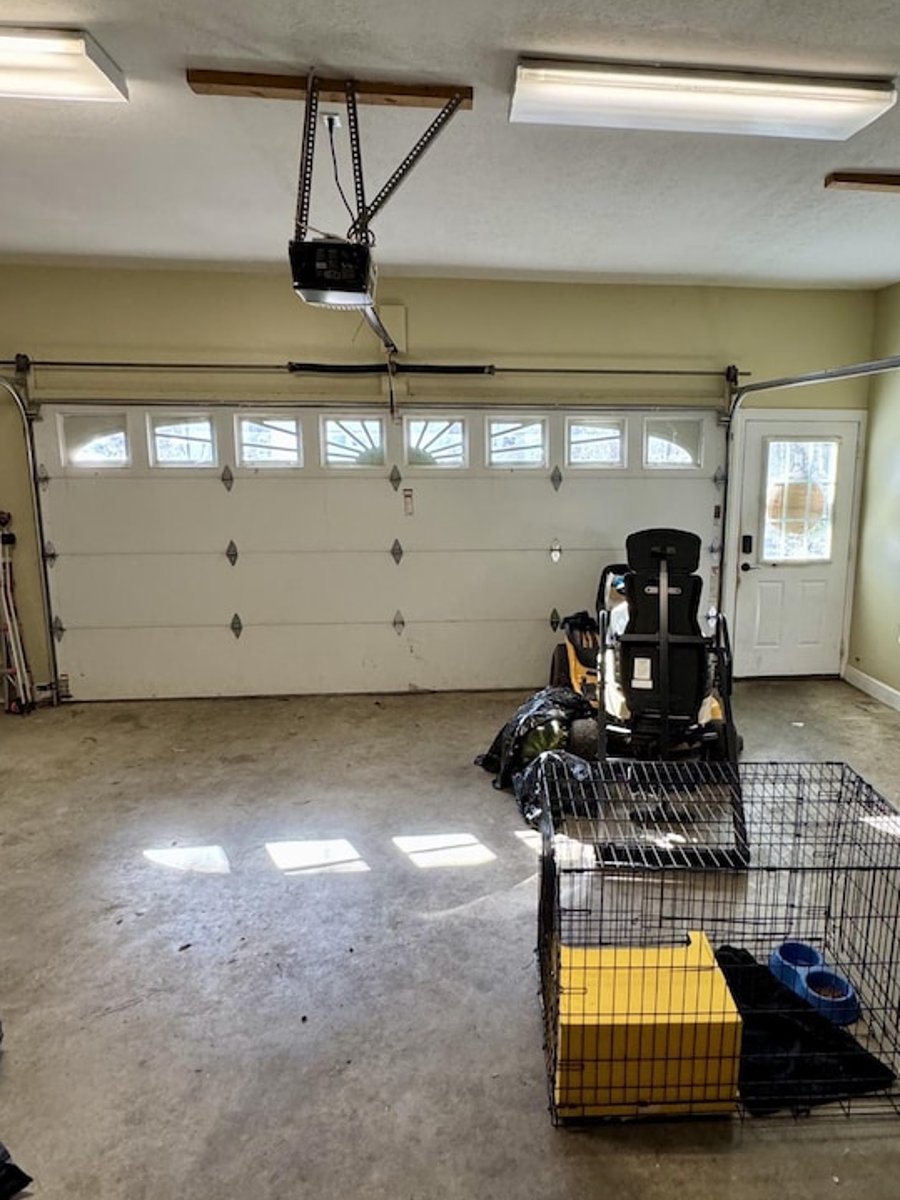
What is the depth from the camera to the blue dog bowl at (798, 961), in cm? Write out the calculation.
Edges: (812, 947), (782, 984)
True span across the line of sight ≈ 15.1 cm
Apparent span = sqrt((812 - 782)^2 + (984 - 947)^2) = 48 px
Focal length ≈ 750 px
Depth = focal length * true span / apparent span = 750 * 15.1 / 48 = 235.9 cm
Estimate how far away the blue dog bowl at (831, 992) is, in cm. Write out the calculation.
Edges: (803, 972), (856, 1022)
True span across the line of sight ≈ 21.6 cm
Apparent span = sqrt((856 - 803)^2 + (1022 - 972)^2) = 73 px
Depth = focal length * true span / apparent span = 750 * 21.6 / 73 = 221.9 cm
